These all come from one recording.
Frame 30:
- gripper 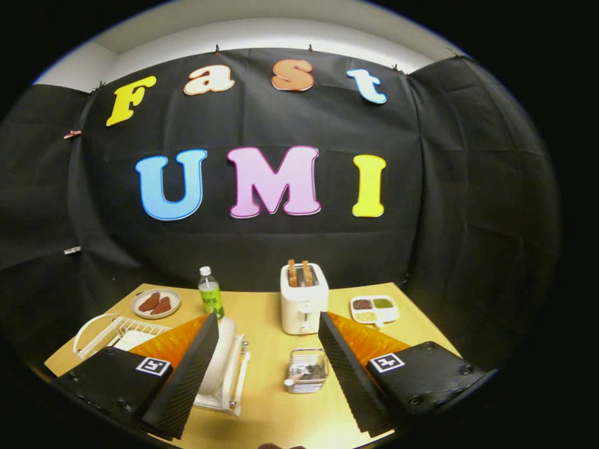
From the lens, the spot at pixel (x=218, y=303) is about 504 mm away.
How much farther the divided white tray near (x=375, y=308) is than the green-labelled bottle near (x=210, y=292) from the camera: 94 mm.
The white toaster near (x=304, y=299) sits 447 mm from the camera.
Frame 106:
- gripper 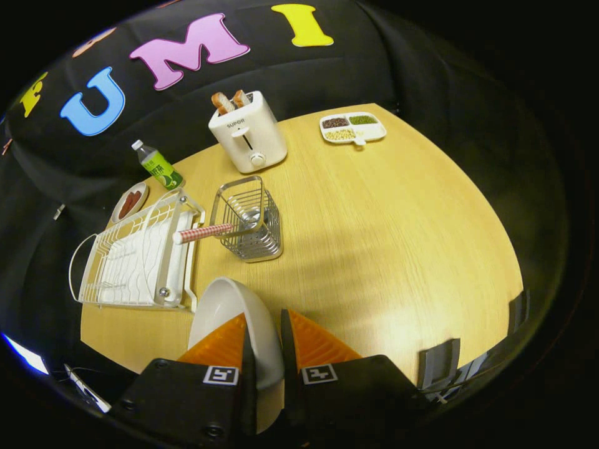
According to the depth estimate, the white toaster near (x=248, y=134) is 348 mm from the camera.
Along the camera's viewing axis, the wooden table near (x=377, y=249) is 264 mm out.
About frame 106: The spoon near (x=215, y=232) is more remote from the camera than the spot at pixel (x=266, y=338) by 129 mm.
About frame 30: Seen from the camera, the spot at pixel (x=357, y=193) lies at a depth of 820 mm.
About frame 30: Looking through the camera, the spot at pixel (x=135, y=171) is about 605 mm away.
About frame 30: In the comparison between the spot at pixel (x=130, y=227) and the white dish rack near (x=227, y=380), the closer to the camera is the white dish rack near (x=227, y=380).
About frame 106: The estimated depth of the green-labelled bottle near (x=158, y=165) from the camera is 410 mm.
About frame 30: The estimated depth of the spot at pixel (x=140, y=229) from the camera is 648 mm.
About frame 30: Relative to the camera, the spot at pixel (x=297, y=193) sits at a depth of 763 mm.
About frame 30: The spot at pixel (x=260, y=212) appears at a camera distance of 744 mm.
